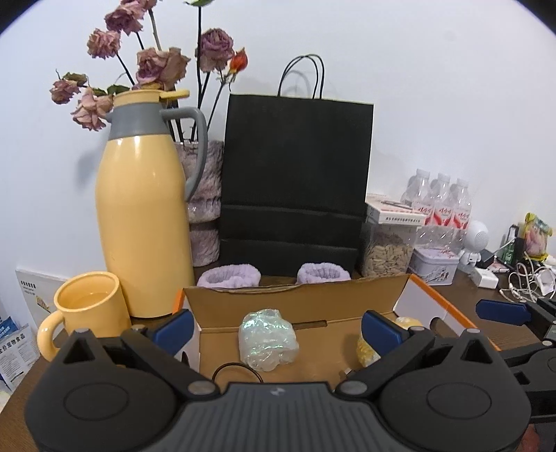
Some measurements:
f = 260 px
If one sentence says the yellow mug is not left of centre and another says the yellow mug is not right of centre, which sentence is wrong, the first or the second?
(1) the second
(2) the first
(2)
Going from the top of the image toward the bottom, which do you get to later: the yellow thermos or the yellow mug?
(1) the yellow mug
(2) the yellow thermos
(1)
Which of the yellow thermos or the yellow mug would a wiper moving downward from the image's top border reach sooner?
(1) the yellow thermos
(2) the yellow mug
(1)
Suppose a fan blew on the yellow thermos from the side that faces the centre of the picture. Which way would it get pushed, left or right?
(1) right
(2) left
(2)
